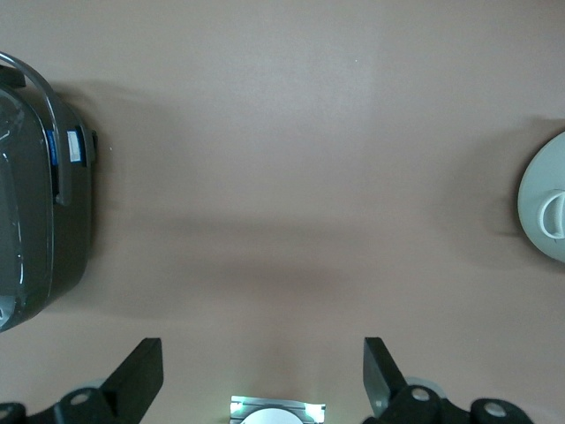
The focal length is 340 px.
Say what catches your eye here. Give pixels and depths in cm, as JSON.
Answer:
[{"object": "large black cooker", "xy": [35, 202], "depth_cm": 45.6}]

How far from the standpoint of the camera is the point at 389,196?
60.8 centimetres

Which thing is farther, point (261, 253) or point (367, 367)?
point (261, 253)

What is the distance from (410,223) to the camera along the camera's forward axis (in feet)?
2.032

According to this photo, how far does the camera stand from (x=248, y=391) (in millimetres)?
690

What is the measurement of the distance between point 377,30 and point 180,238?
48.5 centimetres

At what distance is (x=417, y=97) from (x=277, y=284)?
1.345ft

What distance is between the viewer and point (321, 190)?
1.983 ft

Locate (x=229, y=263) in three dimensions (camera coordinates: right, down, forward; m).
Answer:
(-0.104, 0.088, 0.632)

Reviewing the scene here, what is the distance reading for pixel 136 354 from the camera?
0.432 feet

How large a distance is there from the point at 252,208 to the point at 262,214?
0.022 m

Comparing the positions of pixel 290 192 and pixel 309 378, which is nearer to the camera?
pixel 290 192

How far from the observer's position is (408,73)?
0.564m

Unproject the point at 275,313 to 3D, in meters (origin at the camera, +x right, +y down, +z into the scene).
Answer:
(-0.018, 0.186, 0.654)

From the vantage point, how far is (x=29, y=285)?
478 millimetres

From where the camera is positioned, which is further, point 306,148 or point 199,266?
point 199,266

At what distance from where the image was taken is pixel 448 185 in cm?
60.5
